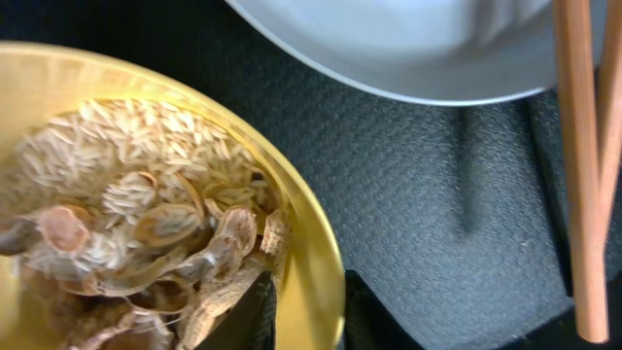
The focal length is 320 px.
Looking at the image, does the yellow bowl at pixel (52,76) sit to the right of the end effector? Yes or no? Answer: no
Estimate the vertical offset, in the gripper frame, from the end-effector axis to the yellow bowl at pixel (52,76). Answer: Up: 5.9 centimetres.
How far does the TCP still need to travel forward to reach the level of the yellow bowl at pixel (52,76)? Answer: Approximately 1.7 centimetres.
